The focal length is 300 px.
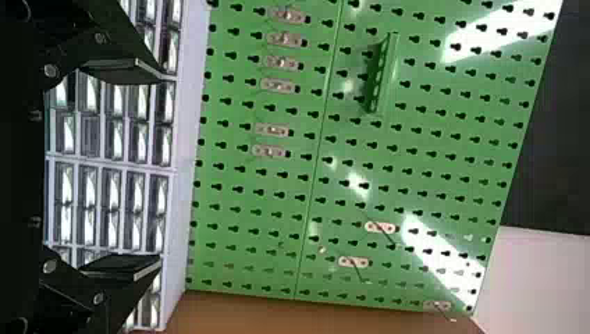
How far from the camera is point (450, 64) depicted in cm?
61.3

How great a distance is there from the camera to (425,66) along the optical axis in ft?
2.010

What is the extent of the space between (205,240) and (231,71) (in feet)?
1.190

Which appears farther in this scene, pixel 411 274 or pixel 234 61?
pixel 411 274

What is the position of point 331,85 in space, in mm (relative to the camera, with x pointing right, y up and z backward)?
(71, 169, -604)

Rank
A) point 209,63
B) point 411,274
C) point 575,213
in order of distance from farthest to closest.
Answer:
point 575,213 → point 411,274 → point 209,63

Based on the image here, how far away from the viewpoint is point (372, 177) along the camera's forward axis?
64.9 cm

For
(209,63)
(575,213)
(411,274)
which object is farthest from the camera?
(575,213)

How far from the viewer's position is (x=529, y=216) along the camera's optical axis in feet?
4.758

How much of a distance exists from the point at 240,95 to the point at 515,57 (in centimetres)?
58.1

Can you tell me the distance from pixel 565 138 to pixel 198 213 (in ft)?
5.500

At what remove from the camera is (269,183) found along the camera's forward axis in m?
0.638

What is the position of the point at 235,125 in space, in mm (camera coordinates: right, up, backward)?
(-124, 90, -616)

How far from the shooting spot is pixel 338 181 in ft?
2.125

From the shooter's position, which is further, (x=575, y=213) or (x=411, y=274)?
(x=575, y=213)

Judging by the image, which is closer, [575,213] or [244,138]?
[244,138]

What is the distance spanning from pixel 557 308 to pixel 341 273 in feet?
2.910

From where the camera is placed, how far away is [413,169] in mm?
653

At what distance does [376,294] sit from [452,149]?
374 millimetres

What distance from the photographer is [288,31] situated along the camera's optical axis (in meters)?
0.583

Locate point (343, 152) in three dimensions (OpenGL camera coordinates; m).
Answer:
(0.098, 0.037, -0.634)

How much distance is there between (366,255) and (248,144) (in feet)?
1.193

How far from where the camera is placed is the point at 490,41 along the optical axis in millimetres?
608
